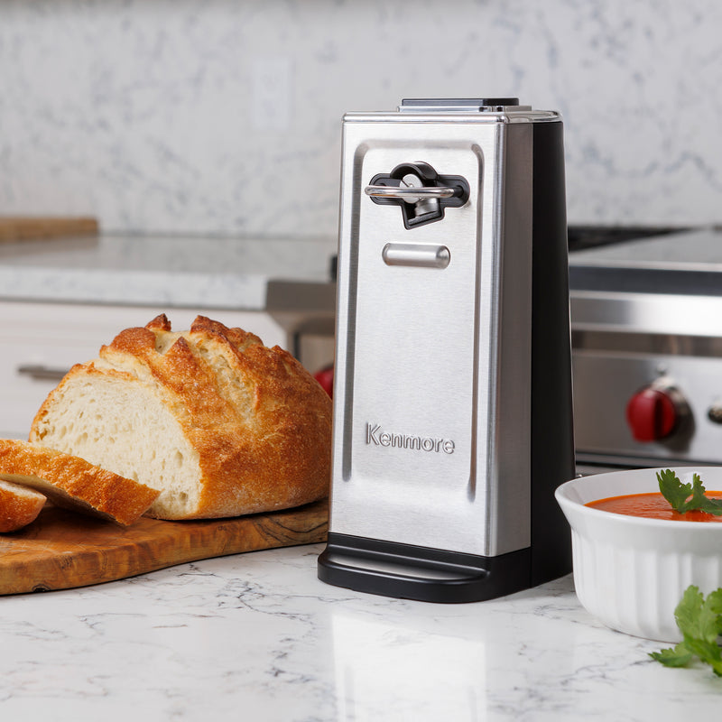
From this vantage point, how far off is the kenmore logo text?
Depth: 820 millimetres.
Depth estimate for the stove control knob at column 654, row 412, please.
Maybe 1474 millimetres.
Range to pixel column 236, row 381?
Looks like 924 millimetres.
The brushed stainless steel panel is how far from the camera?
809 millimetres, roughly.
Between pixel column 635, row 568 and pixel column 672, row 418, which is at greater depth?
Pixel column 672, row 418 is farther.
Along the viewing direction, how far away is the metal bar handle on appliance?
Somewhere near 805 millimetres.
